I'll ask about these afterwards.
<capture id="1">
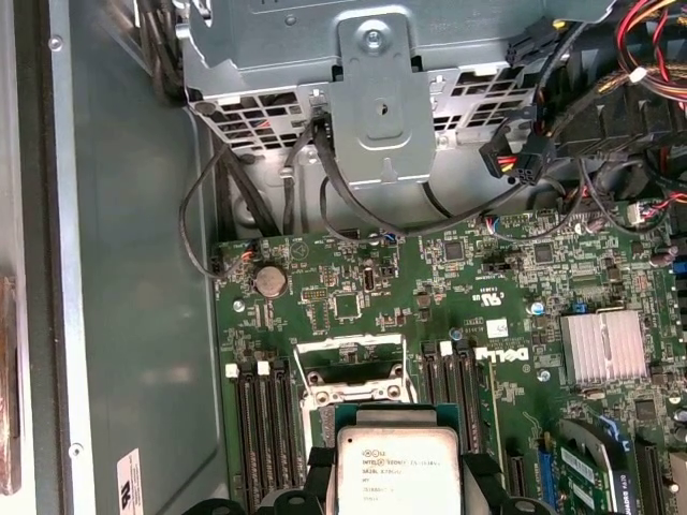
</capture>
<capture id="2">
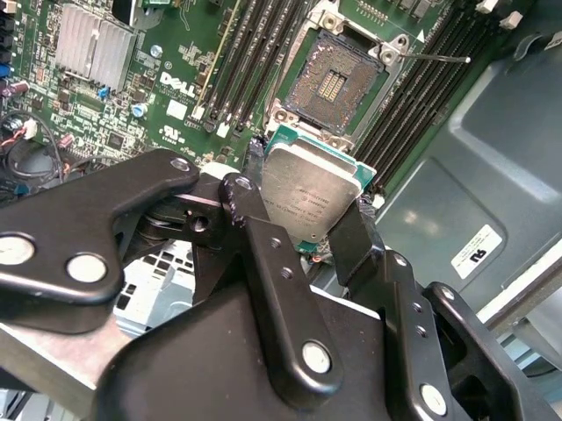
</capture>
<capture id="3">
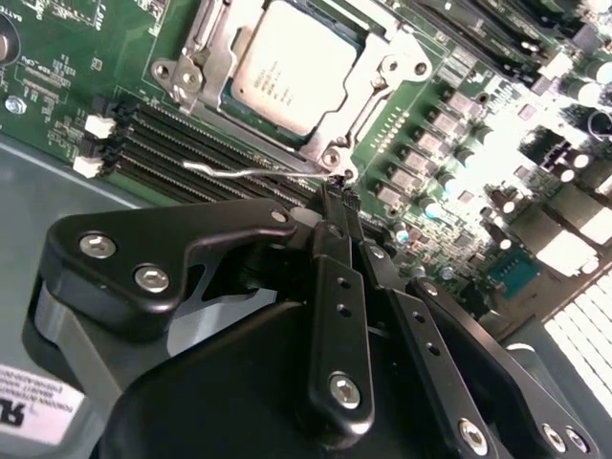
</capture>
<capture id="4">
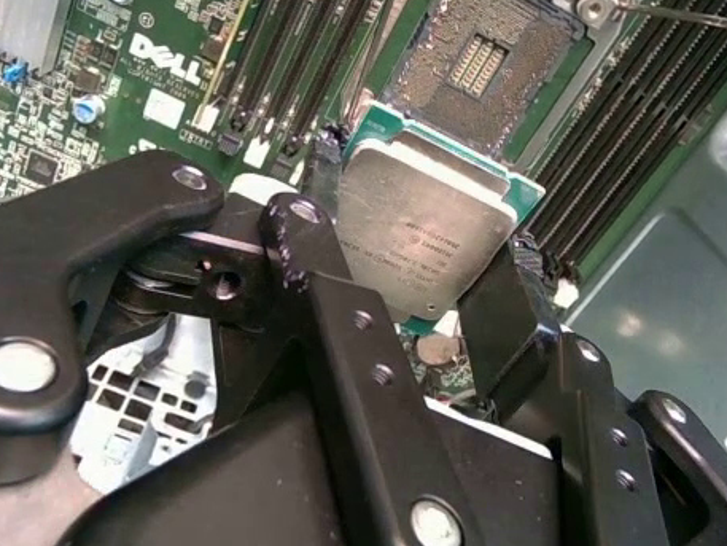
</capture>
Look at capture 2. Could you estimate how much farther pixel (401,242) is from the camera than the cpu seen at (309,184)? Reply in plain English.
11.3 cm more distance.
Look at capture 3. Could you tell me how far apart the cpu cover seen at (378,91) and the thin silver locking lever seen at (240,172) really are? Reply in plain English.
Roughly 7.3 cm in a straight line.
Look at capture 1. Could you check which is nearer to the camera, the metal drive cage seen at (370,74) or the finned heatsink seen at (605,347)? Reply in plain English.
The metal drive cage sits closer.
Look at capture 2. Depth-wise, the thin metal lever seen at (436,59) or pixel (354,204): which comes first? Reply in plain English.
Pixel (354,204) is nearer.
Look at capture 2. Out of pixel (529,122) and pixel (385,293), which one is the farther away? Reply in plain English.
Farther: pixel (529,122)
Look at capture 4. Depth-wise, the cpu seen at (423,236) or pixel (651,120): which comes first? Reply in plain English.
It looks like the cpu seen at (423,236) is nearer.
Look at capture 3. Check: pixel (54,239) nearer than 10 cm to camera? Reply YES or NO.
YES.
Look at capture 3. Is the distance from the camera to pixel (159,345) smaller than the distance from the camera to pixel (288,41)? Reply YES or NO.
YES.
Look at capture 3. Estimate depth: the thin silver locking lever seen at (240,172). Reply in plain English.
I'd estimate 18.2 cm.
